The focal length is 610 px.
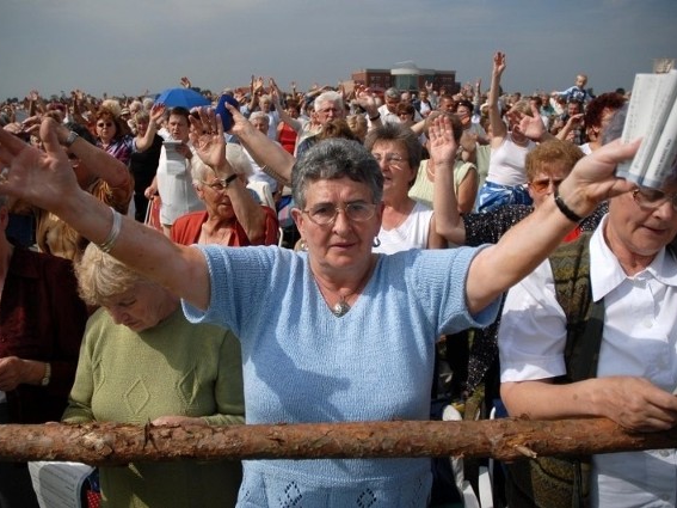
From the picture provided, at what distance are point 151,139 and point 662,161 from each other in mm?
6923

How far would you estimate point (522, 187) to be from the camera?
4.87 metres

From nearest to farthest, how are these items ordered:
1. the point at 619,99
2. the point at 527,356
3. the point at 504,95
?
1. the point at 527,356
2. the point at 619,99
3. the point at 504,95

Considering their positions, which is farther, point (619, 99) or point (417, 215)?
point (619, 99)

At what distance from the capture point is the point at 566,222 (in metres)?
1.61

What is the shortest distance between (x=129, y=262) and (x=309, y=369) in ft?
2.03

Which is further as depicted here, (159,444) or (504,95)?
(504,95)

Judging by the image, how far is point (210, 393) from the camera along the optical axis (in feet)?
7.89

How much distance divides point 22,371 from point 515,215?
2.56 metres

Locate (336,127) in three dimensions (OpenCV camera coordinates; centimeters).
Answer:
(-2, -95, 459)

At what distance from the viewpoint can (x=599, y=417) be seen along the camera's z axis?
61.0 inches

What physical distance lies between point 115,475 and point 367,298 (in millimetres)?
1299

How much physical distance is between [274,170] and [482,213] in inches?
54.5

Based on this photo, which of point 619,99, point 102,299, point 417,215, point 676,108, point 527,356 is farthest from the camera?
point 619,99

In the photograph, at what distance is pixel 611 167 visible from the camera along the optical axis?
150 centimetres

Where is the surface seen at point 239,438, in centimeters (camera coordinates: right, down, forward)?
(-23, 42, 140)

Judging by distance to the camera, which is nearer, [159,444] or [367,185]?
[159,444]

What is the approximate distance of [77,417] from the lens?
8.05ft

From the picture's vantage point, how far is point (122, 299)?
232 centimetres

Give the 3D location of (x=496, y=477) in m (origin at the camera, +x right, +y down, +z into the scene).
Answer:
(0.63, 0.89, 2.45)

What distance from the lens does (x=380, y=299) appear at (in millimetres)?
1959

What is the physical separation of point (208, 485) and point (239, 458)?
111cm

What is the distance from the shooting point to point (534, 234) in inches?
65.4
